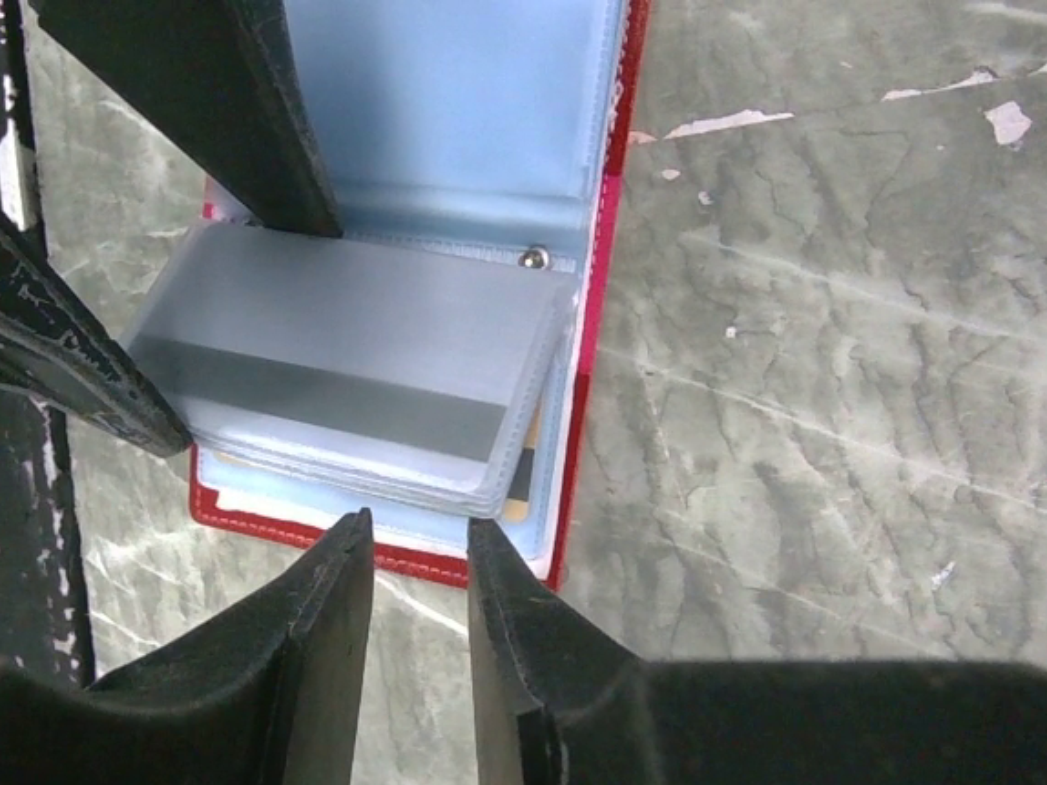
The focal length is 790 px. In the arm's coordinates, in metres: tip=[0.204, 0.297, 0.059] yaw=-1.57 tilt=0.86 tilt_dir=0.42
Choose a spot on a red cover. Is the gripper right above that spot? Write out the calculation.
Red cover: at (435, 566)
Going straight down, the gripper lands at: (433, 526)
Error right in the image ≈ -0.016 m
Error up in the image ≈ -0.019 m
Image right, in the arm's axes = (cos(yaw), sin(yaw)) = (cos(-1.57), sin(-1.57)) = (0.001, -1.000)
Image up, in the arm's axes = (-sin(yaw), cos(yaw)) = (1.000, 0.001)
Move = error right × image right + error up × image up = -0.016 × (0.001, -1.000) + (-0.019) × (1.000, 0.001) = (-0.019, 0.016) m
Goal = tip + move = (0.204, 0.297) + (-0.019, 0.016) = (0.185, 0.313) m
Length of the move = √((-0.019)² + 0.016²) = 0.025 m
Lined up (within 0.02 m)? 0.025 ≥ 0.02, so no
